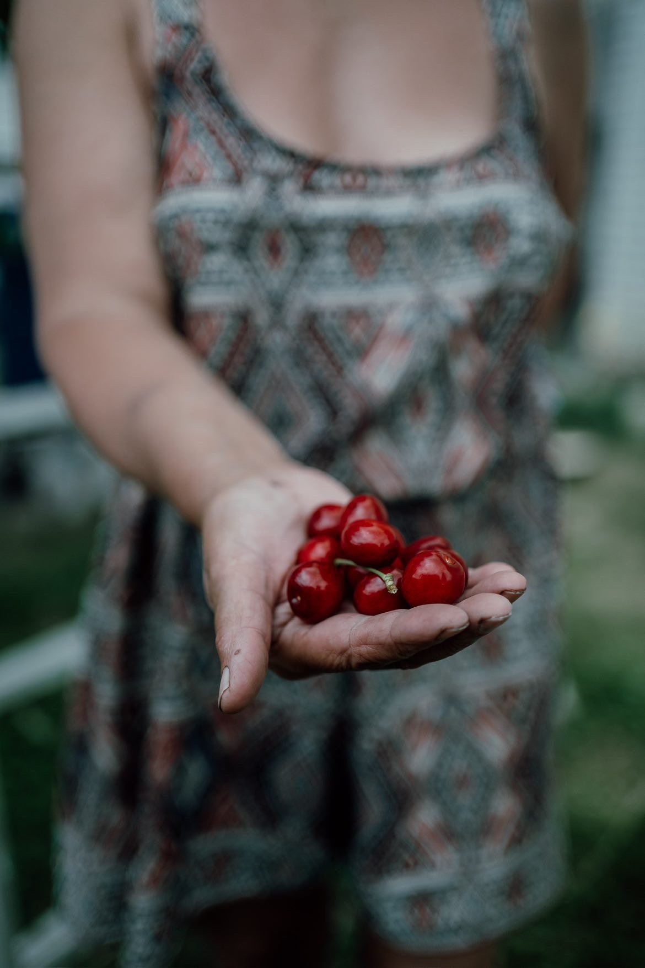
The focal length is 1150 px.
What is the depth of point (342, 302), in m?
0.53
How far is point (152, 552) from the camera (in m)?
0.58
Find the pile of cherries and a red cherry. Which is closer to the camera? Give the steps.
Pile of cherries: at (370, 563), depth ≈ 47.4 cm
Red cherry: at (432, 579), depth ≈ 42.7 cm
Comparison: 42.7 < 47.4
Answer: red cherry
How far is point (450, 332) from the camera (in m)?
0.53
